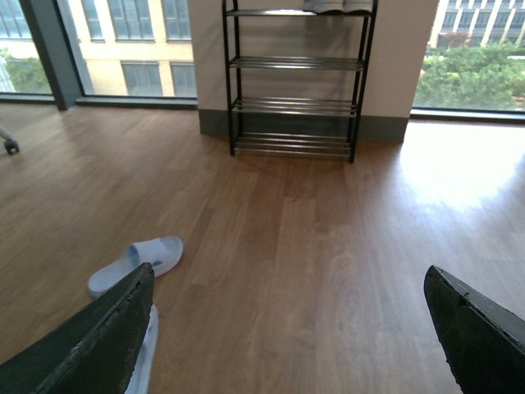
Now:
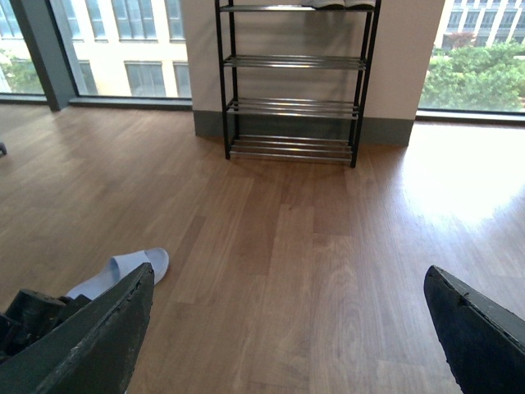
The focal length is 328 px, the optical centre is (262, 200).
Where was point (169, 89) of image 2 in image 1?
[166, 88]
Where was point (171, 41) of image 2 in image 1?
[167, 41]
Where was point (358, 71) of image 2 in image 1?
[355, 72]
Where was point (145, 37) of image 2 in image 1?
[142, 37]
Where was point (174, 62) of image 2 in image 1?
[170, 62]
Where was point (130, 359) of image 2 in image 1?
on the gripper
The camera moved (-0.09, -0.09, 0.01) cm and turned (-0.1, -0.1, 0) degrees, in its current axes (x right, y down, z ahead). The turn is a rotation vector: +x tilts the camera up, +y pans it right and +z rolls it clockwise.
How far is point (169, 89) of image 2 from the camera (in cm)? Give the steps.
Same point in image 1: (166, 88)
Lens distortion: small
Corrected for the turn = (166, 88) rotated by (0.1, 0.1, 0) degrees = (167, 87)
Disparity in x = 167 − 169 = -2 px, too small to triangulate
Depth ≈ 172.2 cm
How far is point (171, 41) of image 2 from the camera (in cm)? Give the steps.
Same point in image 1: (167, 41)
Lens distortion: small
Corrected for the turn = (167, 41) rotated by (0.1, 0.1, 0) degrees = (168, 40)
Disparity in x = 168 − 171 = -3 px, too small to triangulate
Depth ≈ 159.4 cm
